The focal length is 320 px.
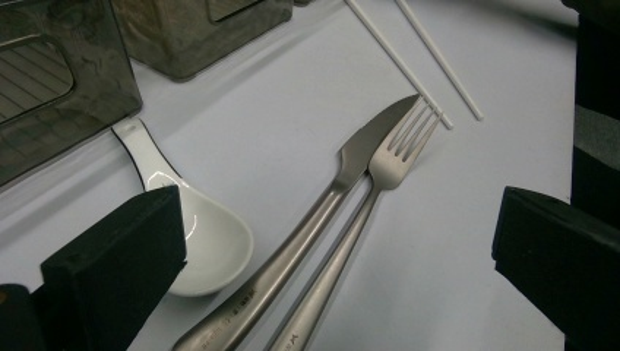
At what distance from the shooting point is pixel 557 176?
213mm

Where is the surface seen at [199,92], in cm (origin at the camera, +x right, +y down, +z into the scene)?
(-7.9, -5.9, 22.6)

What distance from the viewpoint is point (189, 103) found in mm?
218

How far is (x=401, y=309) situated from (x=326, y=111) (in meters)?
0.139

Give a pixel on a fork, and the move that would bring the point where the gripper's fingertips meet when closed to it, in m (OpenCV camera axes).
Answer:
[373, 182], offset (0.028, -0.004, 0.073)

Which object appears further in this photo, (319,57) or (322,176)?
(319,57)

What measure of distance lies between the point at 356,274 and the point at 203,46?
18.9cm

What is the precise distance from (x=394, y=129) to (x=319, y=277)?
0.392 ft

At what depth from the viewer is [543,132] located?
24.2 centimetres

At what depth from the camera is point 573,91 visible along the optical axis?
0.935ft

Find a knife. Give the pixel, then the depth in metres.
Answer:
[337,185], 0.182 metres

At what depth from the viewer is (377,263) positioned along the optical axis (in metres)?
0.158

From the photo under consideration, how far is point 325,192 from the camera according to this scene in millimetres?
179

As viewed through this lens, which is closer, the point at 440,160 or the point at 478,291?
the point at 478,291

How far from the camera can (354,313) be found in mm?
142

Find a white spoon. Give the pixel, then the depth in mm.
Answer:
(198,236), 157 mm

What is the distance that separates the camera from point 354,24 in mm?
320

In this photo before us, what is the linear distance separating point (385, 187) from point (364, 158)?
0.075ft

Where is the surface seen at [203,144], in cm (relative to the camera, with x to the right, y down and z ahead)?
(-6.6, -2.0, 19.6)

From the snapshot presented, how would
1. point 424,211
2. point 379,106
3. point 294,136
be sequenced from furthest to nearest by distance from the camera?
point 379,106 → point 294,136 → point 424,211
